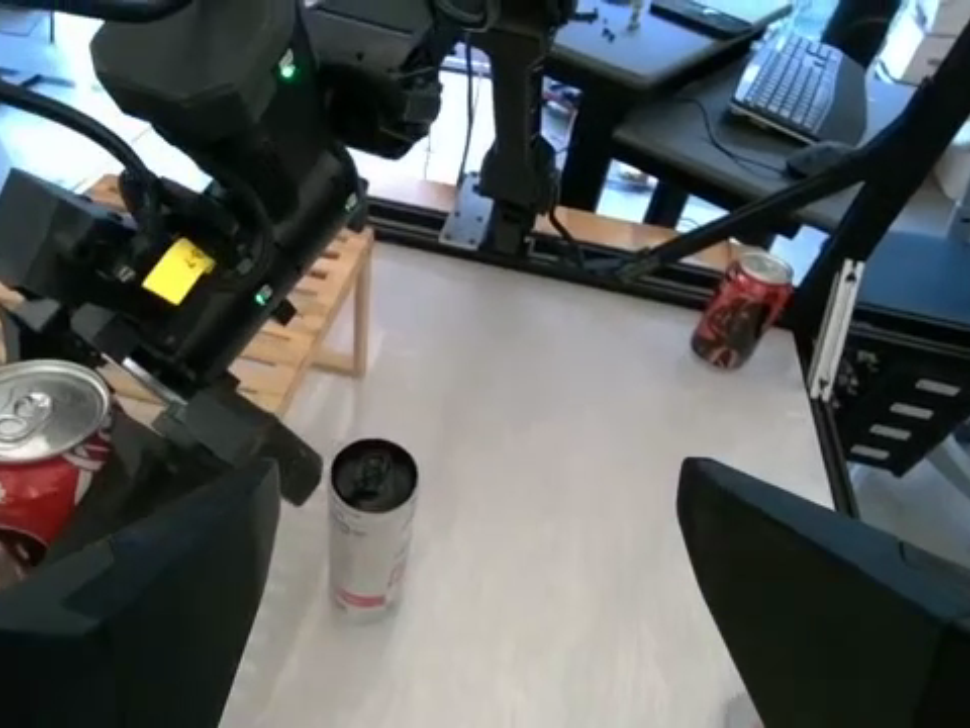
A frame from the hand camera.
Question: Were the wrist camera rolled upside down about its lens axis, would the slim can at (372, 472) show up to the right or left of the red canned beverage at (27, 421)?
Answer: Left

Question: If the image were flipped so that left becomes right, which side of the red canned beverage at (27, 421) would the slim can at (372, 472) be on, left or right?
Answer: Left

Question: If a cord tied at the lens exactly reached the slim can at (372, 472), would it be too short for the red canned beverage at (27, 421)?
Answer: No

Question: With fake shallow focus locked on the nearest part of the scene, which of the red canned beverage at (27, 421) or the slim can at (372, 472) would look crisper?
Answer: The red canned beverage

